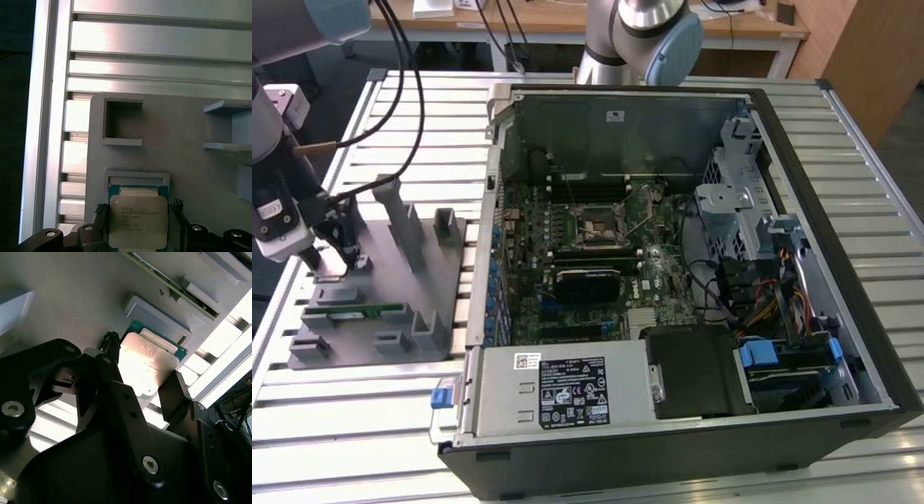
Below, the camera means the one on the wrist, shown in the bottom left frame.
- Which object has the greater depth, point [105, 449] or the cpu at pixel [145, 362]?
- Out of point [105, 449] and the cpu at pixel [145, 362], the one further from the camera is the cpu at pixel [145, 362].
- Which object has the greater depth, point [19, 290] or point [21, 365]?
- Out of point [19, 290] and point [21, 365], the one further from the camera is point [19, 290].
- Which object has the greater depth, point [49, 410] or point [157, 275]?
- Out of point [49, 410] and point [157, 275], the one further from the camera is point [49, 410].
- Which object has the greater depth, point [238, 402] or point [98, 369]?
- Out of point [238, 402] and point [98, 369], the one further from the camera is point [238, 402].
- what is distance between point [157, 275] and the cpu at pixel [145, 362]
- The straight-line distance between point [157, 275] and the cpu at pixel [145, 362] is 6.0 centimetres.
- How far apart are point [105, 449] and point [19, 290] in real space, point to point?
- Between point [105, 449] and point [19, 290], the distance is 14.6 centimetres.
